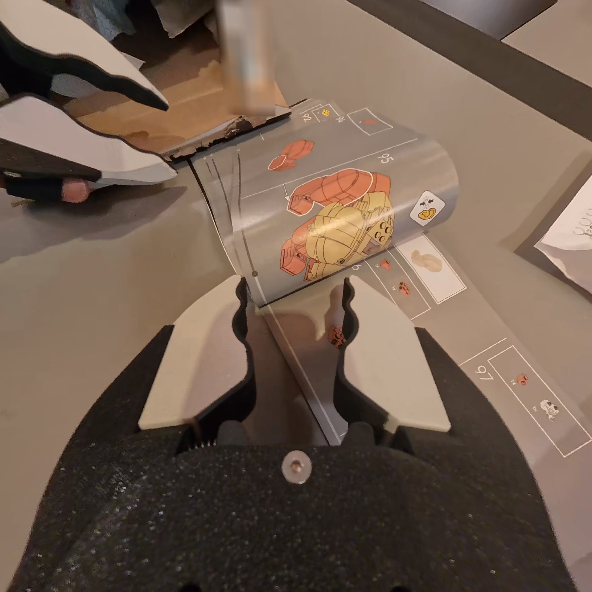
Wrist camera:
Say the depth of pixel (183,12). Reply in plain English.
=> About 248 mm.
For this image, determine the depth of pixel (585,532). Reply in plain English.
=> It's roughly 118 mm from the lens.
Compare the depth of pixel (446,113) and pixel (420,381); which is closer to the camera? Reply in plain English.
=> Pixel (420,381) sits closer.
